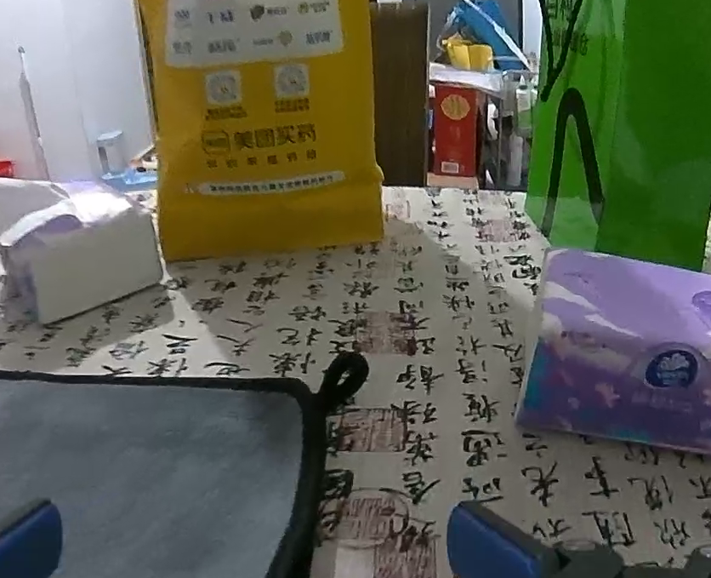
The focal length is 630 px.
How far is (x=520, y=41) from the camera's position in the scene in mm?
2717

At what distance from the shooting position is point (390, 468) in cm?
29.0

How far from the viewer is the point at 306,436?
0.952 feet

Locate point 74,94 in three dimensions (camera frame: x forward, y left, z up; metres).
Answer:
(2.597, 1.243, 0.920)

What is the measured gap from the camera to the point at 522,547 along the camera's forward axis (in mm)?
102

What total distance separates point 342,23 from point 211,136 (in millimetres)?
123

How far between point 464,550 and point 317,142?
371 millimetres

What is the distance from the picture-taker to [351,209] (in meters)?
0.50

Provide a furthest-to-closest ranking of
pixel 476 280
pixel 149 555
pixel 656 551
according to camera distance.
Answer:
pixel 476 280 > pixel 656 551 > pixel 149 555

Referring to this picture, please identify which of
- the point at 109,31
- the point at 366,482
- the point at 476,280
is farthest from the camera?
the point at 109,31

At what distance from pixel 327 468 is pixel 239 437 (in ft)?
0.15

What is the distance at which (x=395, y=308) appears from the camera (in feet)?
1.40

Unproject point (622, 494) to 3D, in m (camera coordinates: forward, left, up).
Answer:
(0.270, -0.129, -0.092)

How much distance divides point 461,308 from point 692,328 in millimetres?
177

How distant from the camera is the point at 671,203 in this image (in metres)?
0.41

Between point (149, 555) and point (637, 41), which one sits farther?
point (637, 41)

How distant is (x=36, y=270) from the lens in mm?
392

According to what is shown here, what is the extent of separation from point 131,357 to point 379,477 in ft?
0.59

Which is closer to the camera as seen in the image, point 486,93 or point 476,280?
point 476,280

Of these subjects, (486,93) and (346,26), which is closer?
(346,26)

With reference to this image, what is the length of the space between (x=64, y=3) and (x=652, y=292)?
9.441 feet

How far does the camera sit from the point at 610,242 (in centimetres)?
42.8

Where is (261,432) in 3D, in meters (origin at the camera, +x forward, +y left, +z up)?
(0.292, 0.044, -0.067)
